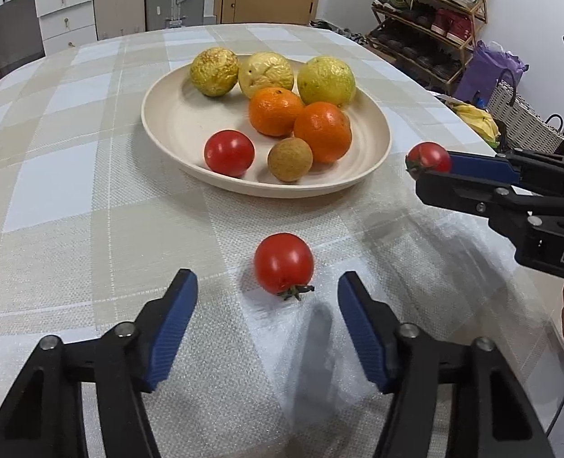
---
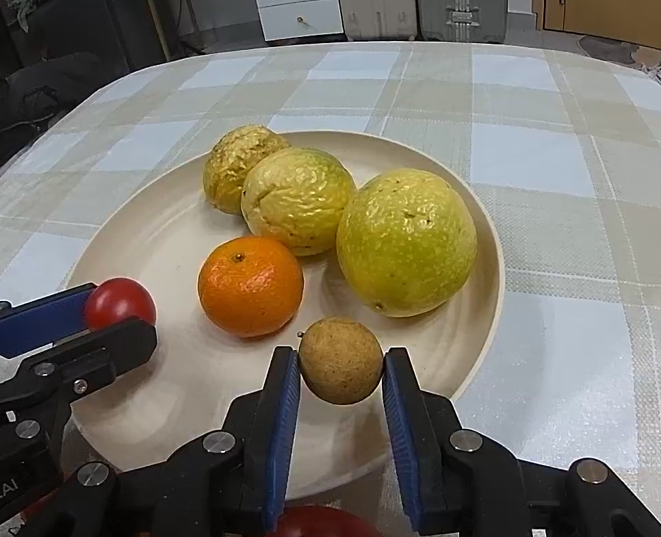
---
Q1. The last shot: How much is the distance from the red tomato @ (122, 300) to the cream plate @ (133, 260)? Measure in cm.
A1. Around 9cm.

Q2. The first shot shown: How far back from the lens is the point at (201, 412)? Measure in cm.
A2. Around 12cm.

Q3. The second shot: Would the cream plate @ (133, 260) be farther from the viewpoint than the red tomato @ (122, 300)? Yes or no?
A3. Yes.

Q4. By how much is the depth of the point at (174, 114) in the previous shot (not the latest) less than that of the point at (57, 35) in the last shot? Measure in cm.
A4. 197cm.

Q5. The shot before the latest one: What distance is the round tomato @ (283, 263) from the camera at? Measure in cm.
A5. Around 15cm.

